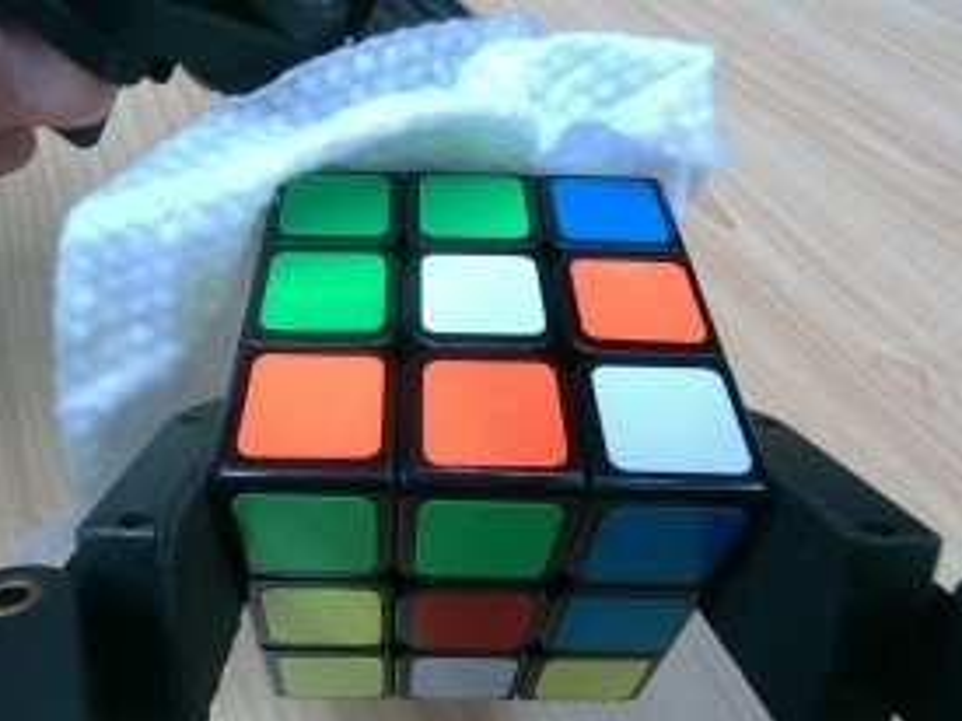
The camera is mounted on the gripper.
Width-wise, the scrambled puzzle cube comes in at five centimetres.
The estimated depth of the scrambled puzzle cube from the camera is seven centimetres.
